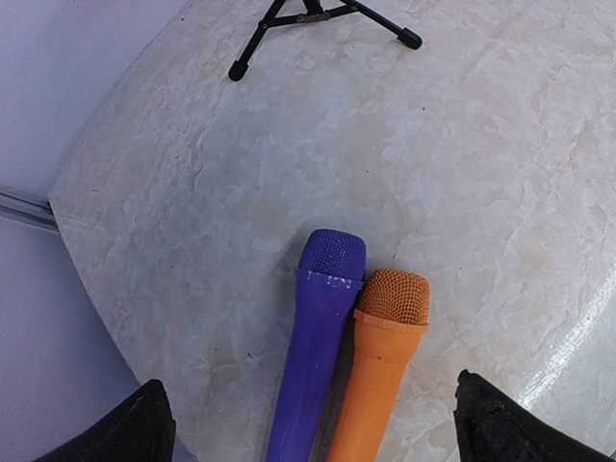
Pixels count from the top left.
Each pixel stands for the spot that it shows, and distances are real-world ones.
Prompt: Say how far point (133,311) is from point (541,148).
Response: 40.4 centimetres

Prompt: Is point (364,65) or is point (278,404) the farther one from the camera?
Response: Point (364,65)

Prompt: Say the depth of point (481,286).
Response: 21.7 centimetres

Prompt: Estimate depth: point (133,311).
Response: 31.4 centimetres

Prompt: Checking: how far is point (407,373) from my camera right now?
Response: 22.1 centimetres

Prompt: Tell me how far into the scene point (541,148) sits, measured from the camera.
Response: 21.9 centimetres

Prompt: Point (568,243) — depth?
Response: 19.9 centimetres

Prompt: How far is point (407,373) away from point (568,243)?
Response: 15.3 centimetres

